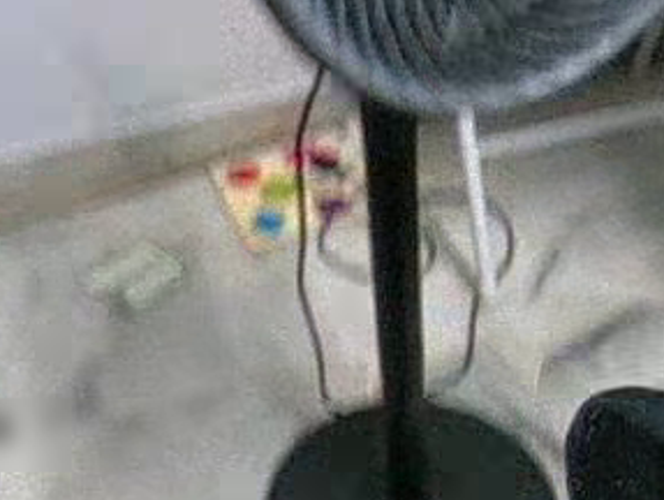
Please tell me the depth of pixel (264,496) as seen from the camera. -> 94.5 centimeters
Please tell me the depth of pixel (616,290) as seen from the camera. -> 112.1 centimeters
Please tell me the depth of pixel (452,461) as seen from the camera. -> 94.2 centimeters
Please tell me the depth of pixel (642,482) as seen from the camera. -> 9.2 centimeters
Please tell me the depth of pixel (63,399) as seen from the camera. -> 104.8 centimeters
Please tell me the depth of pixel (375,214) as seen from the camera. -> 68.4 centimeters
